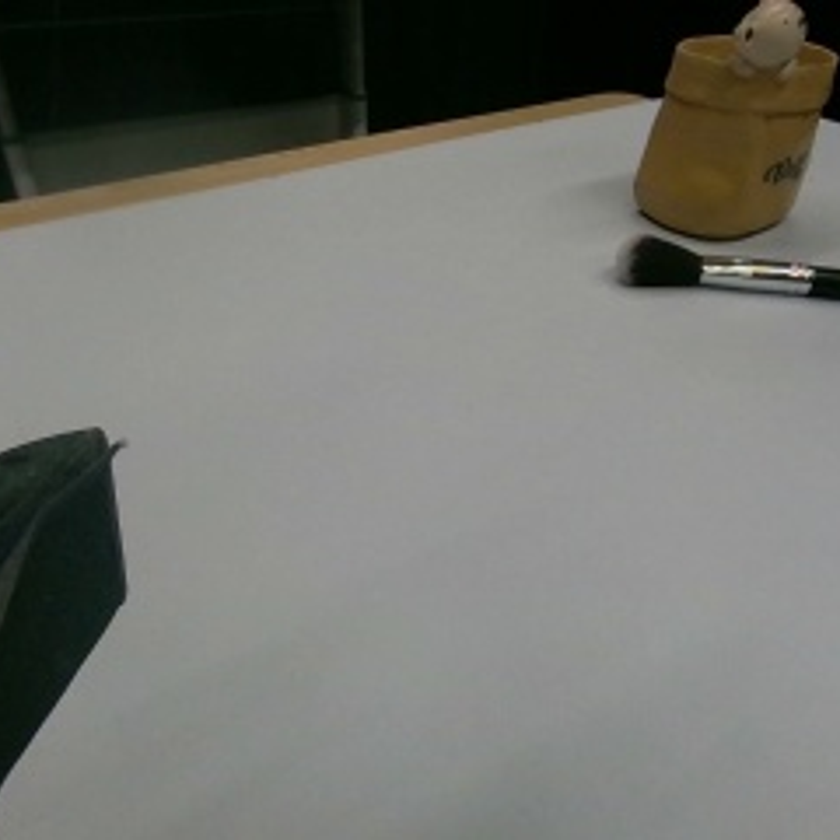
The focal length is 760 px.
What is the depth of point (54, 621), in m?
0.073
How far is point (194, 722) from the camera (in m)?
0.159
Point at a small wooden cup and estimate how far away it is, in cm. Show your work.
Location: (722, 166)
Opposite edges: (660, 111), (807, 157)
Size in the image = √((807 − 660)² + (157 − 111)²) = 154 px
Actual size ≈ 7.1 cm
Distance = focal length × actual size ÷ size in the image = 760 × 7.1 ÷ 154 = 35.0 cm
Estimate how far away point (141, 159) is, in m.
1.622
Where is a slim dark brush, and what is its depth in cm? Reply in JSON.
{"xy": [656, 264], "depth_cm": 31.5}
